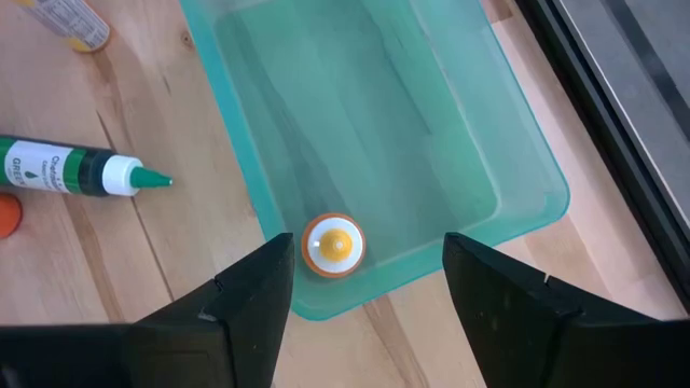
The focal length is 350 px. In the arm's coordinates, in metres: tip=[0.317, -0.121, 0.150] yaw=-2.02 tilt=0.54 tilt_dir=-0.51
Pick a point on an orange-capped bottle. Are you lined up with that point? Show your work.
Orange-capped bottle: at (332, 246)
Going straight down, the gripper lands at: (362, 255)
Error right in the image ≈ -0.014 m
Error up in the image ≈ 0.004 m
Image right, in the arm's axes = (cos(yaw), sin(yaw)) = (cos(-2.02), sin(-2.02)) = (-0.434, -0.901)
Image up, in the arm's axes = (-sin(yaw), cos(yaw)) = (0.901, -0.434)
Move = error right × image right + error up × image up = -0.014 × (-0.434, -0.901) + 0.004 × (0.901, -0.434) = (0.010, 0.011) m
Target = tip + move = (0.317, -0.121) + (0.010, 0.011) = (0.327, -0.110) m
Distance to move = √(0.010² + 0.011²) = 0.015 m
Lined up (within 0.02 m)? 0.015 < 0.02, so yes
